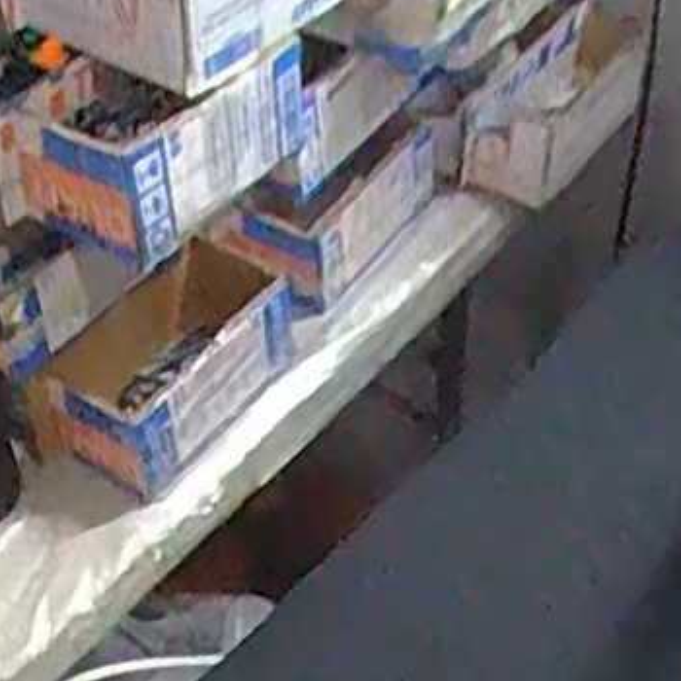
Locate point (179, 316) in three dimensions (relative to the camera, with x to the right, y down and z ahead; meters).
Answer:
(-0.113, -0.017, 0.847)

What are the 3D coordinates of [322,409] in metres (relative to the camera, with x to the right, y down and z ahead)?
(-0.013, 0.050, 0.865)

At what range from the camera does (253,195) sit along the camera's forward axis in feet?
2.736

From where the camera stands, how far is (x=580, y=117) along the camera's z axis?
0.953 m

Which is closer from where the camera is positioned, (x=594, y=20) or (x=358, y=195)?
(x=358, y=195)

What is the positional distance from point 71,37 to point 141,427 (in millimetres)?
234

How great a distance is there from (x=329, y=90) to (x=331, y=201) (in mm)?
81

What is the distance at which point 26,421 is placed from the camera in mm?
768

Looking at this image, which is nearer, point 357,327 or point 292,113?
point 292,113

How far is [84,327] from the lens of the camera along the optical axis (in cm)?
76.3

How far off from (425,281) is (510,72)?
181 mm

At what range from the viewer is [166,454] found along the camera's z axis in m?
0.763

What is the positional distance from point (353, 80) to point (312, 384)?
0.696 ft

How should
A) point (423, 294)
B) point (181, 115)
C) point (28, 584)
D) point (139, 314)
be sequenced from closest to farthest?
point (181, 115), point (28, 584), point (139, 314), point (423, 294)

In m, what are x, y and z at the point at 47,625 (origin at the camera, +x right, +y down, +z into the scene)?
(-0.179, 0.175, 0.720)

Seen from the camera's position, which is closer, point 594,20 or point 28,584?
point 28,584

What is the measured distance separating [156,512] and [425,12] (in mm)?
372

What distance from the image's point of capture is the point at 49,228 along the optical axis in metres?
0.700

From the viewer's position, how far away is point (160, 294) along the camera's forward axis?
827 mm

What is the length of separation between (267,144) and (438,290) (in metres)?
0.261

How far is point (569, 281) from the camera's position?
3.674 feet

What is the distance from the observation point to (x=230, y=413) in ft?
2.677

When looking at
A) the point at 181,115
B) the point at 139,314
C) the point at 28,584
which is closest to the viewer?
the point at 181,115
